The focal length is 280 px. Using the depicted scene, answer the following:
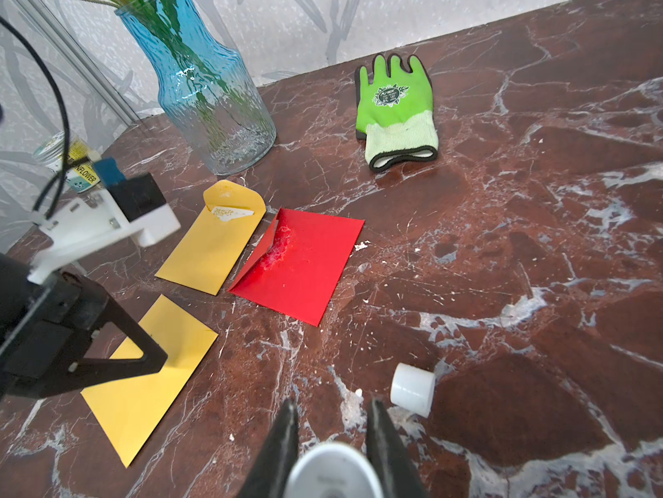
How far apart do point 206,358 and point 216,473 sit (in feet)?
0.280

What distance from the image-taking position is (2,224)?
56.4cm

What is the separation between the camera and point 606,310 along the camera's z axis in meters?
0.177

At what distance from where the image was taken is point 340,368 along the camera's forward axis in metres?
0.208

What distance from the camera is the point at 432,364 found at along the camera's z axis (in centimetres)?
19.1

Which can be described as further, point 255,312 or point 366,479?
point 255,312

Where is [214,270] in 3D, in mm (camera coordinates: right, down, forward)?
(-132, 23, 313)

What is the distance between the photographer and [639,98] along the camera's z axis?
0.856 ft

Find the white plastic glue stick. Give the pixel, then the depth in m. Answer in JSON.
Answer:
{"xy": [332, 472], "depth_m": 0.065}

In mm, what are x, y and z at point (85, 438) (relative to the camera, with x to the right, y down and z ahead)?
(-218, 156, 245)

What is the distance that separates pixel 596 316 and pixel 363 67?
40.3cm

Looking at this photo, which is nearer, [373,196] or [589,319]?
[589,319]

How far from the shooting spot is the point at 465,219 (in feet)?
0.813

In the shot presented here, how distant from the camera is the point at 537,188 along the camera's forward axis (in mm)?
243

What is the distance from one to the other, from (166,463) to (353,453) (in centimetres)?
21.8

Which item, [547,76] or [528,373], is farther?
[547,76]

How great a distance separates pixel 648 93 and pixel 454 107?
0.548ft

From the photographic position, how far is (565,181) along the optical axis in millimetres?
238
